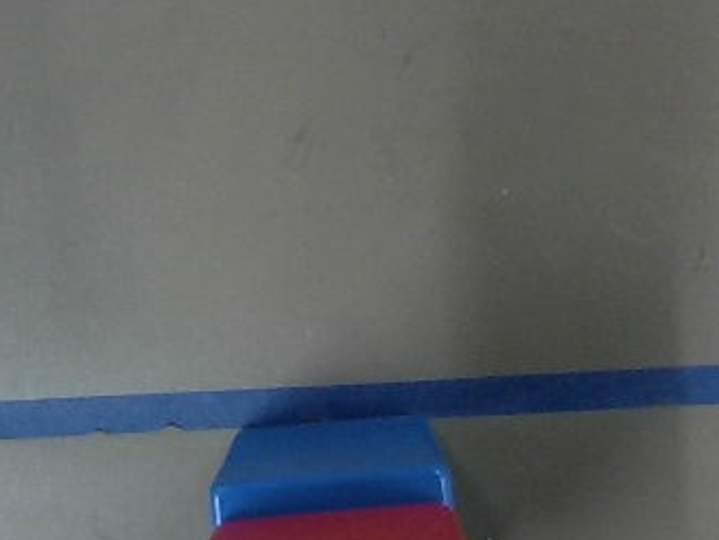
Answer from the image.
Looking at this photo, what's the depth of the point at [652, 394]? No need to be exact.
Roughly 25 centimeters.

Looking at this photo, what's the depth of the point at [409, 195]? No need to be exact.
Roughly 25 centimeters.

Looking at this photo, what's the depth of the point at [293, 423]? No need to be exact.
Roughly 25 centimeters.

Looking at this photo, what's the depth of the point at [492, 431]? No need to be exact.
Roughly 25 centimeters.

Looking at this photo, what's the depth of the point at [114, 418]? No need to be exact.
Roughly 25 centimeters.

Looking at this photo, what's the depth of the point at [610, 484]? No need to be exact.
Roughly 26 centimeters.

